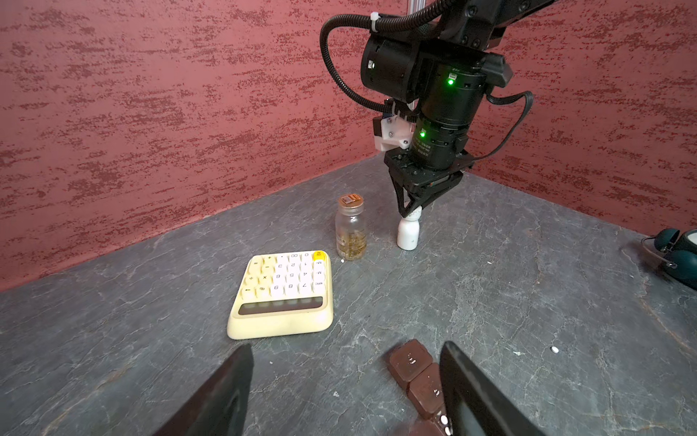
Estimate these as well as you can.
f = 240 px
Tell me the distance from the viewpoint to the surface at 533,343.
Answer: Around 28.7 centimeters.
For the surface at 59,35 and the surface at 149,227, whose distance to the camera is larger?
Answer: The surface at 149,227.
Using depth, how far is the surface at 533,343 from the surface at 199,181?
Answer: Around 60.0 centimeters.
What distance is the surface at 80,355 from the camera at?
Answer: Around 28.8 centimeters.
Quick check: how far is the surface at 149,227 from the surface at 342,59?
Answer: Around 54.2 centimeters.
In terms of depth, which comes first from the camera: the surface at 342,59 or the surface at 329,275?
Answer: The surface at 329,275.
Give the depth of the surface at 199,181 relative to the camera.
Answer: Around 50.3 centimeters.
